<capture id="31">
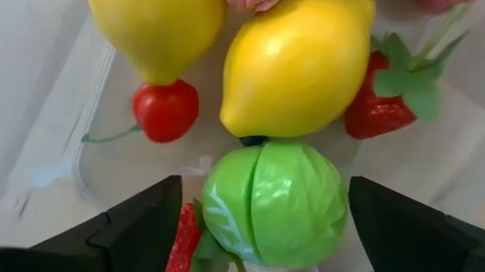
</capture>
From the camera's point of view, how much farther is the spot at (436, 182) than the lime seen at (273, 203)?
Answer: roughly 4.5 cm
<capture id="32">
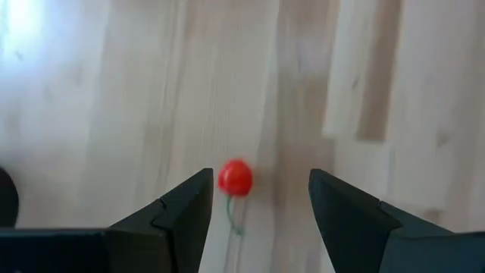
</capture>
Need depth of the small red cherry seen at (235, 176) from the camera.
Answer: roughly 16.2 cm
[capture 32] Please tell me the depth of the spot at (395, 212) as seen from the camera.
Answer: roughly 6.8 cm
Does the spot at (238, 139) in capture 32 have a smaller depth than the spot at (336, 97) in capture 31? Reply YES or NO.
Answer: NO
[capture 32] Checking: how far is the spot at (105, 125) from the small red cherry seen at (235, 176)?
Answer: roughly 11.1 cm
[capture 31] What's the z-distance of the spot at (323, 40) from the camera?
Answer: roughly 8.1 cm
